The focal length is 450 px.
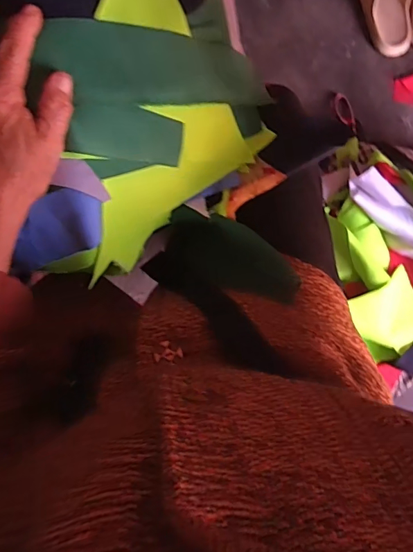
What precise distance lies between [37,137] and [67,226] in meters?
0.080

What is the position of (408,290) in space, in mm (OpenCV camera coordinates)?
(357, 25, 767)

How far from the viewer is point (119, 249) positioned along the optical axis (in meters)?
0.405

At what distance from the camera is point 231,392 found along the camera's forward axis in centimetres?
28.1

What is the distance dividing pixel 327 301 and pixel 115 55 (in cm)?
29.0

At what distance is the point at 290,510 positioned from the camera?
0.720 ft

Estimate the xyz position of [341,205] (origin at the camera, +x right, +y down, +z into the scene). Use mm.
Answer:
(240, -125, 767)

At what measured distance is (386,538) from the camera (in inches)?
8.54

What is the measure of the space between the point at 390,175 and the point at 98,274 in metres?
0.542

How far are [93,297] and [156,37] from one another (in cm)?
24.3

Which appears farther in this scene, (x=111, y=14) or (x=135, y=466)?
(x=111, y=14)

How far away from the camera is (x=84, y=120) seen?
34.9 centimetres

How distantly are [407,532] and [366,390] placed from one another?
7.87 inches

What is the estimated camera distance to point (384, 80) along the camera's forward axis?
87.2 cm

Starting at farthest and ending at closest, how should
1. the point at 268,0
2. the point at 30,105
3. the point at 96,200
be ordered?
1. the point at 268,0
2. the point at 96,200
3. the point at 30,105

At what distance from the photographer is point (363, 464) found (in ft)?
0.839

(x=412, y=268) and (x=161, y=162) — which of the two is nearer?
(x=161, y=162)

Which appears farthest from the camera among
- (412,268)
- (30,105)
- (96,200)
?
(412,268)

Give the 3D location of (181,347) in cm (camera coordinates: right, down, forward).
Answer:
(-2.0, 6.1, 39.4)

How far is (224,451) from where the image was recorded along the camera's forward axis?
0.800 ft

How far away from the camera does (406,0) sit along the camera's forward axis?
82.4 cm

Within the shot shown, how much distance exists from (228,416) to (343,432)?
2.85 inches

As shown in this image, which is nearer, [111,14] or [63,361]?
[111,14]
